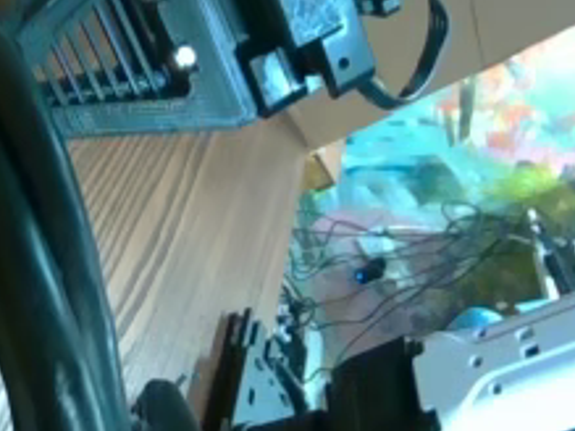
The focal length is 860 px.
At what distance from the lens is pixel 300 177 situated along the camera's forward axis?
97.9 centimetres

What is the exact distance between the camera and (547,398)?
1.554 feet

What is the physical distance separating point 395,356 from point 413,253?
2.22m

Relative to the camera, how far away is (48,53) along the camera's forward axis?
212 mm

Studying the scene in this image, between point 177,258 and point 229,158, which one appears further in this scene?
point 229,158

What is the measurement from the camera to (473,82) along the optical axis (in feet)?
8.16

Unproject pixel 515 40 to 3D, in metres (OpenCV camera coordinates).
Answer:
(0.233, -0.185, 0.935)

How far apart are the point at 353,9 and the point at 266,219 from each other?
0.62m

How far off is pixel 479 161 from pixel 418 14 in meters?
1.71

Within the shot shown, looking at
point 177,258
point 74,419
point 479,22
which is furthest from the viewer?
point 479,22

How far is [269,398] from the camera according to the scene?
25.35 inches

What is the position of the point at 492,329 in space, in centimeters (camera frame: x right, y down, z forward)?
(10.8, 6.0, 50.5)

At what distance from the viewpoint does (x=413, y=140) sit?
8.528 ft

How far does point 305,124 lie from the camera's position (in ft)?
3.40

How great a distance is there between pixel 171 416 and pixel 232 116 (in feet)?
0.49

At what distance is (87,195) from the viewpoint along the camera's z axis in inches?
22.53

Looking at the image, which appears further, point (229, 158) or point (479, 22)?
point (479, 22)

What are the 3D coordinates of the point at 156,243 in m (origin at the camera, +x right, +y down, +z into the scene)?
(-0.099, 0.020, 0.633)

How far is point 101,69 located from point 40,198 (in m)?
0.16

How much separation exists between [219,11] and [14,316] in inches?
6.46

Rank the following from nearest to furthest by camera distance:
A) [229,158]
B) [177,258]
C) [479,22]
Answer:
[177,258] → [229,158] → [479,22]

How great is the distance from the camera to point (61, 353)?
6.2 centimetres
